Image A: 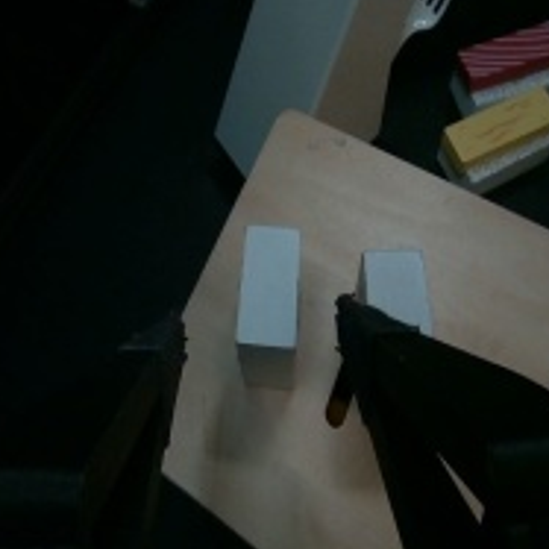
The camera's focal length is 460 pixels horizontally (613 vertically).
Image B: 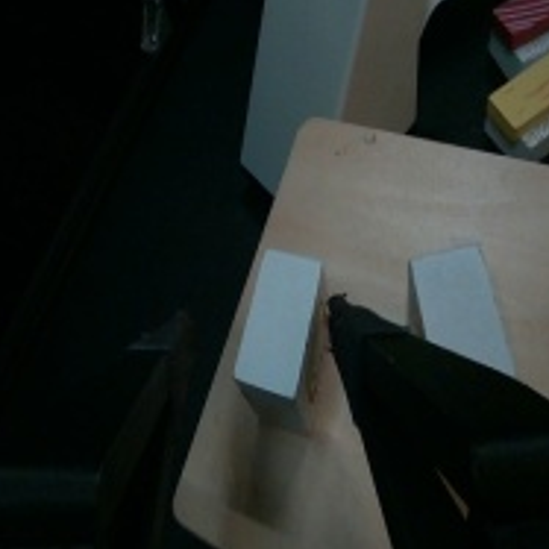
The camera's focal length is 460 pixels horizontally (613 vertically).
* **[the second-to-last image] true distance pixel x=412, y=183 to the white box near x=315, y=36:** 91 mm
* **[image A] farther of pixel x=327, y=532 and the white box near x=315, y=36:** the white box near x=315, y=36
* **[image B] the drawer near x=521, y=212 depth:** 174 mm
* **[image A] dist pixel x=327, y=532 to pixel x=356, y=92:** 196 mm
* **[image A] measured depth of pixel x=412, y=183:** 209 mm
